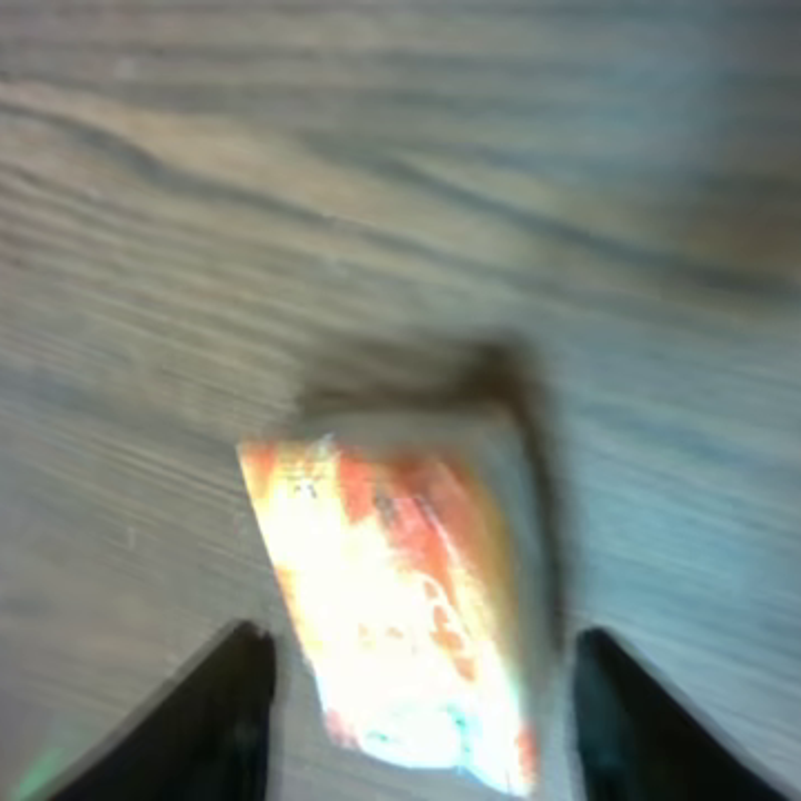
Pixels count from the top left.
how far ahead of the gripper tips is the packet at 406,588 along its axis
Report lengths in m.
0.031 metres.
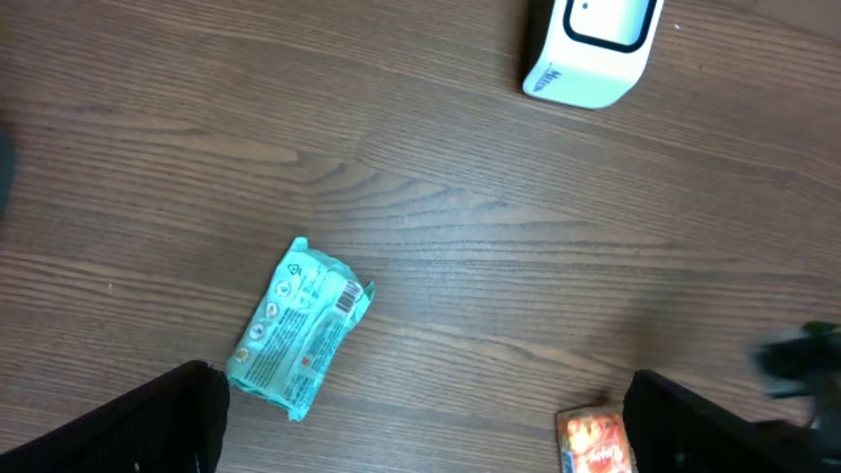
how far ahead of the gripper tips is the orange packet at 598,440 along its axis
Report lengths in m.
0.182 metres.
